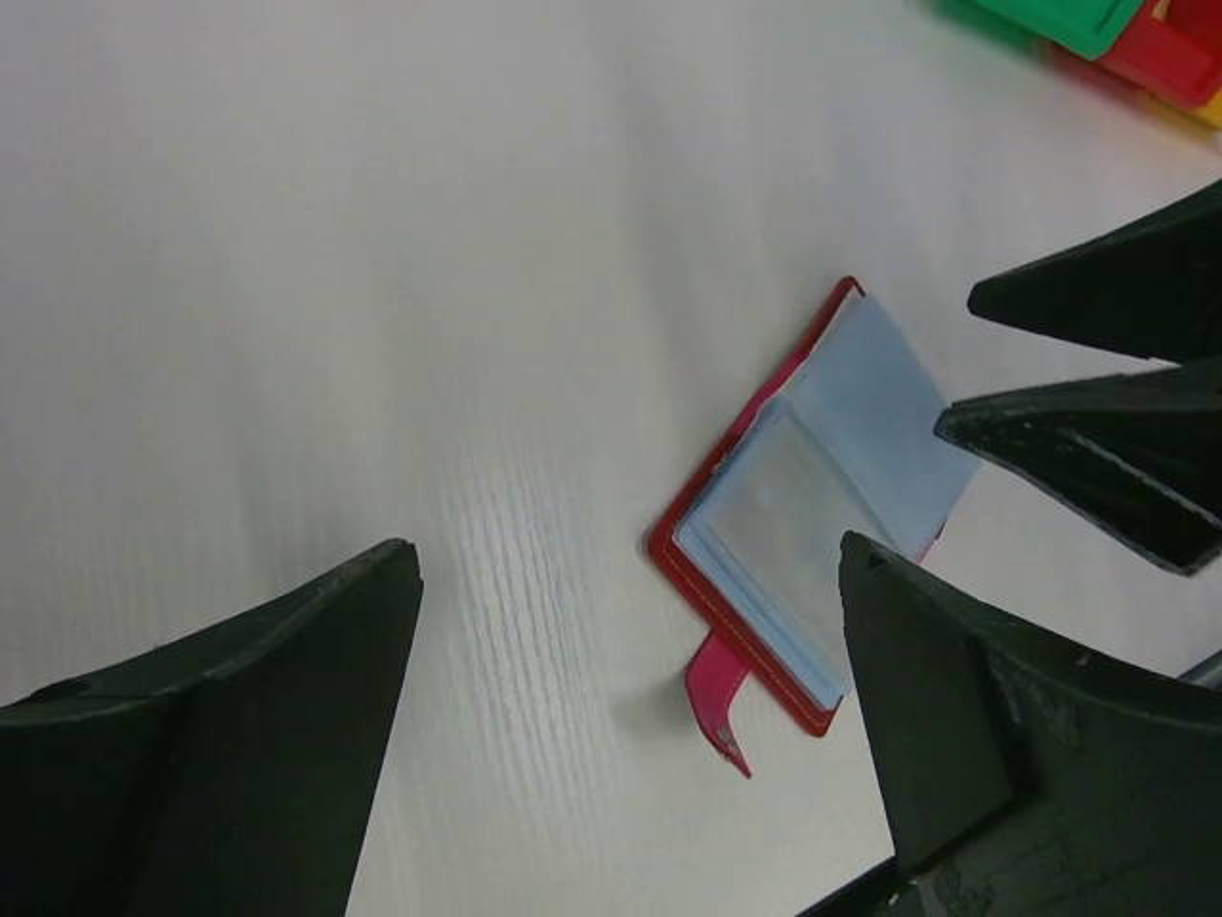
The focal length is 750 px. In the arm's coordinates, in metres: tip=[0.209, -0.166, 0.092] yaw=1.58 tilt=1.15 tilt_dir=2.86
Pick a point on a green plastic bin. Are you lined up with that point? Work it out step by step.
Green plastic bin: pixel (1089, 27)
Where the gripper would land if lowered straight down: (480, 570)
Error right in the image ~ 0.311 m
Error up in the image ~ 0.289 m
Image right, in the arm's axes = (cos(yaw), sin(yaw)) = (cos(1.58), sin(1.58)) = (-0.009, 1.000)
Image up, in the arm's axes = (-sin(yaw), cos(yaw)) = (-1.000, -0.009)
Move = error right * image right + error up * image up = 0.311 * (-0.009, 1.000) + 0.289 * (-1.000, -0.009) = (-0.292, 0.308) m
Target = tip + move = (0.209, -0.166) + (-0.292, 0.308) = (-0.083, 0.142) m
Length of the move = sqrt((-0.292)**2 + 0.308**2) = 0.424 m
Lined up (within 0.02 m)? 0.424 >= 0.02, so no
